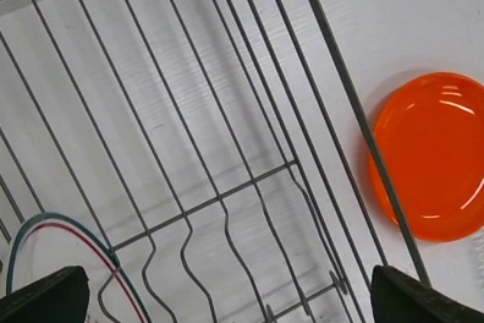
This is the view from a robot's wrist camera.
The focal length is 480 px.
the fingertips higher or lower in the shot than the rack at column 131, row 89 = lower
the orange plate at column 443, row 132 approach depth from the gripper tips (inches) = 10.2
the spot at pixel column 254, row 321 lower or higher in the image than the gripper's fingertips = lower
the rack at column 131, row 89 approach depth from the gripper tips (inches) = 9.2
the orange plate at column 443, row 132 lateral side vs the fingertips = right
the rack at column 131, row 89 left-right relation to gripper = left
